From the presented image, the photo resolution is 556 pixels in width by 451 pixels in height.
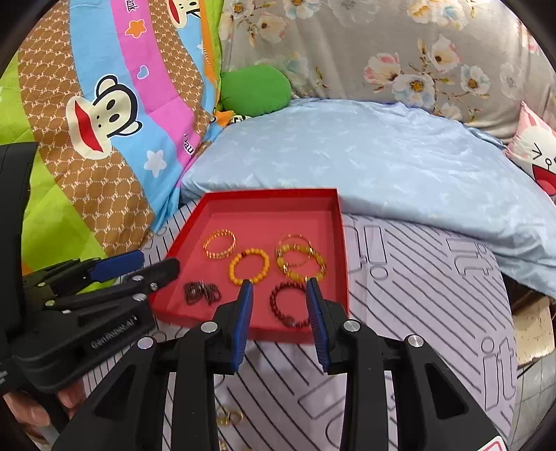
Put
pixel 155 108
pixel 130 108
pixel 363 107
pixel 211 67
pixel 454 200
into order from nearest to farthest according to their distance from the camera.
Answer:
pixel 454 200
pixel 130 108
pixel 155 108
pixel 211 67
pixel 363 107

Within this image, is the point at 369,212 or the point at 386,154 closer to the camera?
the point at 369,212

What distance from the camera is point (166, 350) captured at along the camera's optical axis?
6.8 cm

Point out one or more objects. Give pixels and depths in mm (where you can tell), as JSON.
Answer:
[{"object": "thin gold ring", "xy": [296, 235]}, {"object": "tangled dark bead string", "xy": [202, 293]}, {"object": "dark red bead bracelet", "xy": [289, 304]}, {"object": "orange bead bracelet", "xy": [249, 266]}, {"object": "gold bangle", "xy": [220, 244]}, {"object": "red tray", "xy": [342, 250], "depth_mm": 259}]

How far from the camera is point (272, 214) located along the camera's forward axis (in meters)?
0.388

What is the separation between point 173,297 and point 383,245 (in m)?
0.326

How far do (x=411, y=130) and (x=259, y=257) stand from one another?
28.04 inches

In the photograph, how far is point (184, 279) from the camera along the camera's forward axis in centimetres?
30.3

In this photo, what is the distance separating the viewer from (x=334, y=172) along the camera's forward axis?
1.349 feet

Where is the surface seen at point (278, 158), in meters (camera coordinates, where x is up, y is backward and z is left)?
(0.174, -0.478, 0.001)

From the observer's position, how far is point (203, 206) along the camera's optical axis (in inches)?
14.90

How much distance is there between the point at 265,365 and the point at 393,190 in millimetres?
351

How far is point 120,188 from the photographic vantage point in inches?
12.94

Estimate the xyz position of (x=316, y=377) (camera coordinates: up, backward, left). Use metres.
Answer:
(-0.150, -0.186, -0.039)

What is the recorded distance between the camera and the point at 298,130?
2.036 ft

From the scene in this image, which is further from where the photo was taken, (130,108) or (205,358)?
(130,108)

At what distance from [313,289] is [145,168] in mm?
434

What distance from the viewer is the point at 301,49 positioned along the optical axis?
72.9cm
